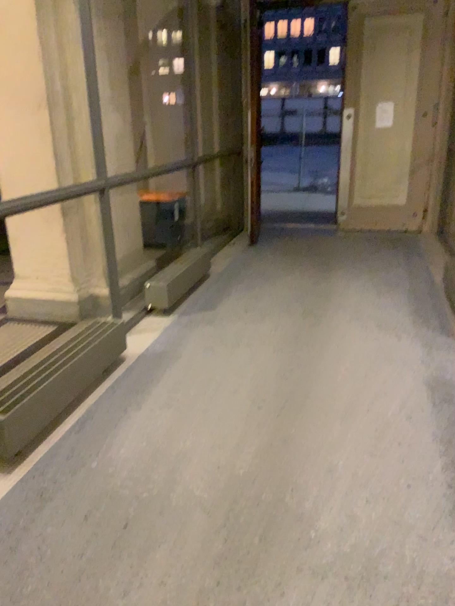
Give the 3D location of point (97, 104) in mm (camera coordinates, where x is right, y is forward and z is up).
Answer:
(-1022, 3971, 1520)

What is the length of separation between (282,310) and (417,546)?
228 centimetres

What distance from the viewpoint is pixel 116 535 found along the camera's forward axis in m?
1.90

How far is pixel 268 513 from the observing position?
6.51ft

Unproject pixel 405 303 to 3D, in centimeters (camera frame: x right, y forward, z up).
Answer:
(143, 401, -5)

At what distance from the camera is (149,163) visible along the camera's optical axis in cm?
475

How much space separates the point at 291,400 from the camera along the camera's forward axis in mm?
2752

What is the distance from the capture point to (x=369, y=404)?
8.83 feet

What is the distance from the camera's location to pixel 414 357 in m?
3.16

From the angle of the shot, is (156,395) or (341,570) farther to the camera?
(156,395)

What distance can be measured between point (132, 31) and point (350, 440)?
3724 mm

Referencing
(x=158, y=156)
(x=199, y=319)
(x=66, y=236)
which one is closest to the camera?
(x=199, y=319)

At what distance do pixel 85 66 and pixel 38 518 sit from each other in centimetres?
320

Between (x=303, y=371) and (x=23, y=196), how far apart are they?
6.12 feet

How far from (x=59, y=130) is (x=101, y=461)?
8.77 ft

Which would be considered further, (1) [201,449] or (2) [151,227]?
(2) [151,227]

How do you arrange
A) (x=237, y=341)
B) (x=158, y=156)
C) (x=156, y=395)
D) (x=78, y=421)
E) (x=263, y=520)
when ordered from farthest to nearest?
(x=158, y=156) → (x=237, y=341) → (x=156, y=395) → (x=78, y=421) → (x=263, y=520)

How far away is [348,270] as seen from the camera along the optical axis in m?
4.82

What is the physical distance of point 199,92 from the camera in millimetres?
4980

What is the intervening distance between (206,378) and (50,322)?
151cm

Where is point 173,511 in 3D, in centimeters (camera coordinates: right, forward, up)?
(-21, 201, -86)

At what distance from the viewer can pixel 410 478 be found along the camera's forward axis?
216 centimetres

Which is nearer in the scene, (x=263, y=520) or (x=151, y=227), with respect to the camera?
(x=263, y=520)
